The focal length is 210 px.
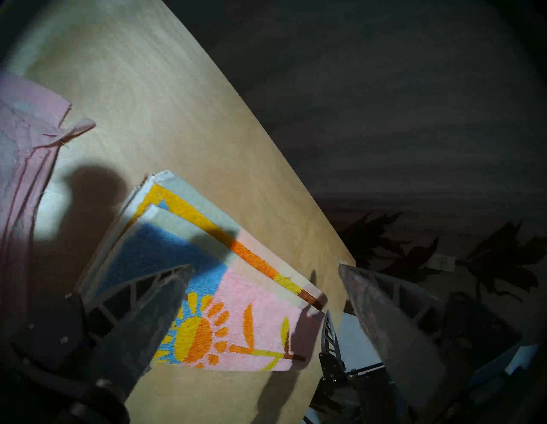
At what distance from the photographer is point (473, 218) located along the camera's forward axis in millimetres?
866

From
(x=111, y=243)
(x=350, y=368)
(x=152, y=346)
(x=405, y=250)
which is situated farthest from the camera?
(x=405, y=250)

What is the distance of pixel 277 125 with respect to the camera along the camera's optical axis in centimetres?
98.0

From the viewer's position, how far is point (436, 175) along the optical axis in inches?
31.43

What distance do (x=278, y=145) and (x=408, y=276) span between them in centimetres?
94.7

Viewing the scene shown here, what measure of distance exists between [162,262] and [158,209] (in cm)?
4.5

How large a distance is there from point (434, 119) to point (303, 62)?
1.604 ft

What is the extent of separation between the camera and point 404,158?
0.807 m

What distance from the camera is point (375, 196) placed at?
42.14 inches

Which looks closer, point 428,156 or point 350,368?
point 350,368

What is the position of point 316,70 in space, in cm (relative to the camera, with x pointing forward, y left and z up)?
(68.0, -16.2, 49.2)

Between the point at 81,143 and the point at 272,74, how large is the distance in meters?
0.811

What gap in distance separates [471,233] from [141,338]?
1.441 metres

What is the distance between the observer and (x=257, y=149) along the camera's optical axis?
0.274 meters

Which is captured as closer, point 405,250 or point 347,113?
point 347,113

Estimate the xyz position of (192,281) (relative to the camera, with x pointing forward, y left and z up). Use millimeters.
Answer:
(187, 72, -66)

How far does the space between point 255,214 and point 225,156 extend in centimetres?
8.6

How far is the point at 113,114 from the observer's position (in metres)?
0.148

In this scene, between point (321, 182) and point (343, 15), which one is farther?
point (321, 182)

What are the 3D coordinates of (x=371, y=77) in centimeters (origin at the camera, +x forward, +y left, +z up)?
(61.2, -32.8, 43.1)

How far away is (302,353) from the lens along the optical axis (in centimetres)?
33.6

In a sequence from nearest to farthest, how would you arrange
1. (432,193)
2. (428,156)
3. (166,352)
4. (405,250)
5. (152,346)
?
1. (152,346)
2. (166,352)
3. (428,156)
4. (432,193)
5. (405,250)

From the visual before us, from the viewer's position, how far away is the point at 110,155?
0.150m
